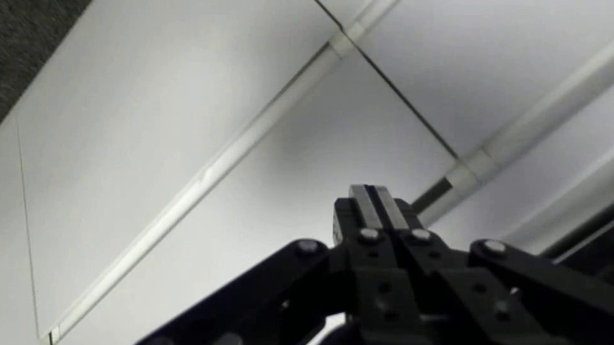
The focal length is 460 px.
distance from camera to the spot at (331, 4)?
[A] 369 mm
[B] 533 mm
A
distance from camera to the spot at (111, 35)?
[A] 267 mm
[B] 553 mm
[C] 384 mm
B
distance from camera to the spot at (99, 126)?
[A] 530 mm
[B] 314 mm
A
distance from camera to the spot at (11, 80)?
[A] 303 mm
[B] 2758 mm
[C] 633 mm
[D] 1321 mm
C
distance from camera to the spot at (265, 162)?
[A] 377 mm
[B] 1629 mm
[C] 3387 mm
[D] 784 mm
A
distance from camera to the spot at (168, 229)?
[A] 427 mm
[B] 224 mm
A
